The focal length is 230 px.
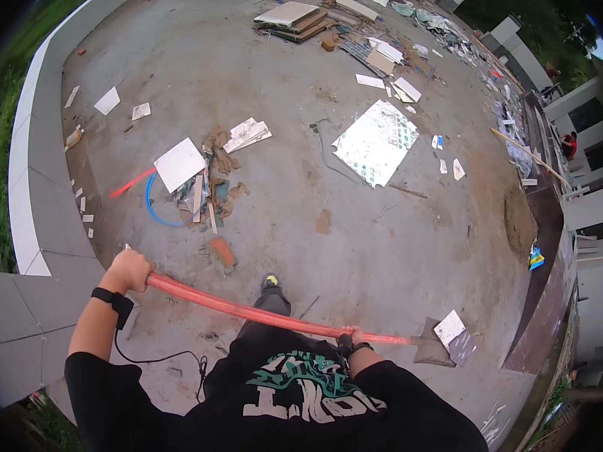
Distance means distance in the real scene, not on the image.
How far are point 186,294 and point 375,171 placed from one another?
1527mm

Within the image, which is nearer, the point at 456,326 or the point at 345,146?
the point at 456,326

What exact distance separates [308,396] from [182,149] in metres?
1.575

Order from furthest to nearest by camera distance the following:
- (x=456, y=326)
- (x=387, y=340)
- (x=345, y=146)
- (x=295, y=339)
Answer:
(x=345, y=146) → (x=456, y=326) → (x=387, y=340) → (x=295, y=339)

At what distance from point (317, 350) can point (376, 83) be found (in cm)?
234.2

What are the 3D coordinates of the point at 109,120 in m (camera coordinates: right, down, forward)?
(-1.586, -0.872, 1.255)

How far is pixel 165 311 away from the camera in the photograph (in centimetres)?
117.6

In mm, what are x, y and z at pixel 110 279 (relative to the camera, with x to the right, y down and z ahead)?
(-352, 96, 307)

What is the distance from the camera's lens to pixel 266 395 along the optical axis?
0.225 meters

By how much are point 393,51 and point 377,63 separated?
621mm

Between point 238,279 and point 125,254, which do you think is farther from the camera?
point 238,279

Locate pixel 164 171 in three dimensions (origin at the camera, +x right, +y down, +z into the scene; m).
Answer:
(-0.908, -0.363, 1.310)

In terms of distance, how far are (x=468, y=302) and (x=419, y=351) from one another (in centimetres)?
122.2

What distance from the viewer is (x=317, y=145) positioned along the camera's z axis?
62.80 inches

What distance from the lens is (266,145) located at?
1524mm

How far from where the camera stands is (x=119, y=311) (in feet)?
1.115

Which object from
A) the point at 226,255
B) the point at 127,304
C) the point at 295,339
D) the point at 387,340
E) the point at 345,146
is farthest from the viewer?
the point at 345,146

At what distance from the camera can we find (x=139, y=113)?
1366 mm

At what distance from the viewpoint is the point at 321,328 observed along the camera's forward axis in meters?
0.582

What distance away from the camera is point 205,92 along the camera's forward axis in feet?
4.961

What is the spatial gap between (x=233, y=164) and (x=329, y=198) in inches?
26.61

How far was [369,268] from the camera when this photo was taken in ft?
4.834

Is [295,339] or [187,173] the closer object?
[295,339]
